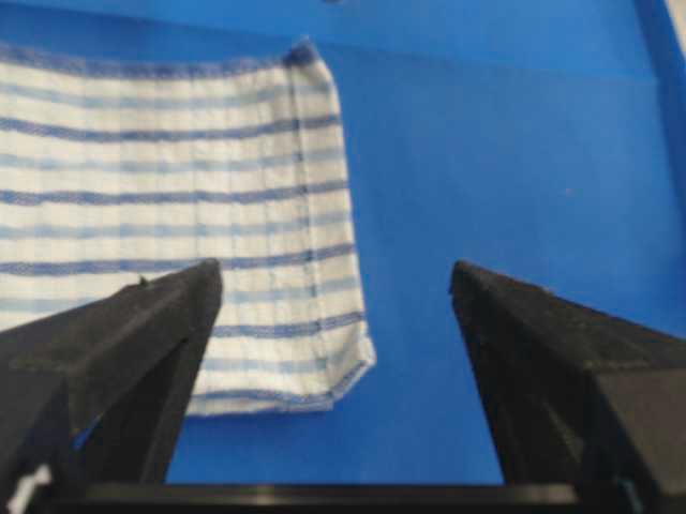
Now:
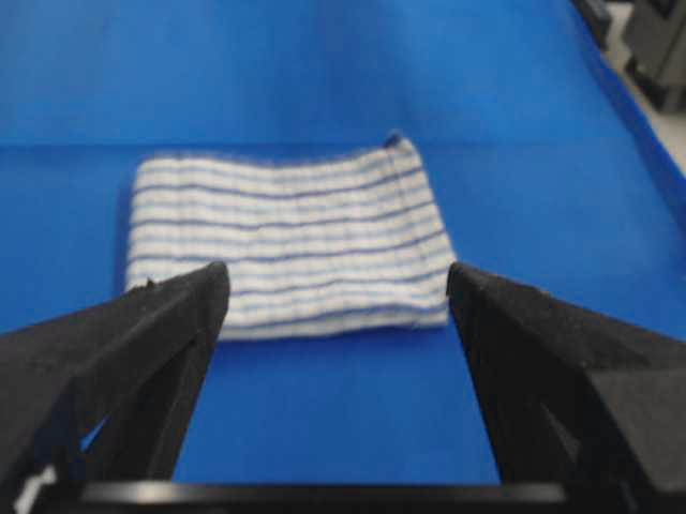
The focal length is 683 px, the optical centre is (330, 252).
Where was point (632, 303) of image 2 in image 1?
hidden
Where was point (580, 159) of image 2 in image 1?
[579, 110]
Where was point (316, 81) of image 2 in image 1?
out of view
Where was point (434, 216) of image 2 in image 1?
[343, 215]
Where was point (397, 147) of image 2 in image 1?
[305, 70]
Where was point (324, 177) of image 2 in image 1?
[176, 104]
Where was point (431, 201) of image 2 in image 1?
[343, 184]
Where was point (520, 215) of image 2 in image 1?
[476, 208]
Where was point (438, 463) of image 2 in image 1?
out of view
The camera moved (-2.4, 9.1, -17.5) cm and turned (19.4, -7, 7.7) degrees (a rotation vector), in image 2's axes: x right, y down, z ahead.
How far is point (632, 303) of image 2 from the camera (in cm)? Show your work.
Match in image 1: hidden, so can't triangulate
Depth ~ 40.6 cm
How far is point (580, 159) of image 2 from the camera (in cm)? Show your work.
Match in image 1: (579, 110)
Lens distortion: small
Corrected for the turn = (579, 110) rotated by (-19.4, 7, -7.7) degrees = (666, 303)
Shift in y = 303 - 159 = 144 px
Pixels from centre = 303 - 252 = 51 px
Depth = (focal length * move down - pixels from centre * move ahead) / shift = (683 * 9.1 - 51 * (-17.5)) / 144 = (6215.3 - (-892.5)) / 144 = 7107.8 / 144 = 49.4 cm
